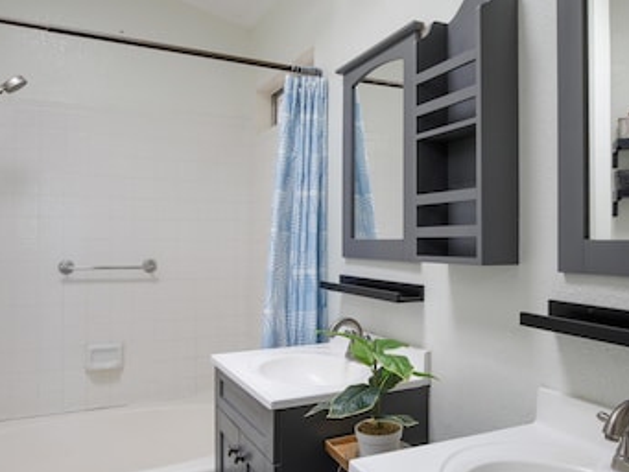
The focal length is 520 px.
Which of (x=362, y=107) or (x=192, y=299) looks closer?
(x=362, y=107)

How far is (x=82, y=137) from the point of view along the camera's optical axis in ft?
9.70

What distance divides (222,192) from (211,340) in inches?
35.1

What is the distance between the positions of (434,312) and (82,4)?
103 inches

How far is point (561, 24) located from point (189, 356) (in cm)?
268

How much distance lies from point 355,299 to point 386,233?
1.30 feet

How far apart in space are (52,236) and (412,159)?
215 cm

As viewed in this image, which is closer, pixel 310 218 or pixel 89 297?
pixel 310 218

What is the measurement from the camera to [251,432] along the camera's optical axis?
60.0 inches

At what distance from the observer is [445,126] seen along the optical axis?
1421mm

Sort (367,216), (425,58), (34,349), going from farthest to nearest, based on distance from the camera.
(34,349), (367,216), (425,58)

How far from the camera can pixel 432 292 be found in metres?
1.59

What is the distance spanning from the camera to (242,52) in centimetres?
334

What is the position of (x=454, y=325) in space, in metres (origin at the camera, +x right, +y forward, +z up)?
(0.42, 1.49, -0.26)

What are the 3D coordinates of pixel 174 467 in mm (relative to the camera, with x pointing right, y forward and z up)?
(-538, 2142, -915)

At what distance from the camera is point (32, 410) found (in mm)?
2850

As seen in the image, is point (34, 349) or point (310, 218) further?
point (34, 349)

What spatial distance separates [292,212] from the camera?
2.25 metres

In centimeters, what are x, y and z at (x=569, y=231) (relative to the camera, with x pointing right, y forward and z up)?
(56, 108, 1)

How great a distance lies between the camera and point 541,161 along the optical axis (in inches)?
47.1

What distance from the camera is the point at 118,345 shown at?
299 centimetres

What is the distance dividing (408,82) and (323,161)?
74 cm

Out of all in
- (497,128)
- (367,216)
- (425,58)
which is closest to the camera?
(497,128)
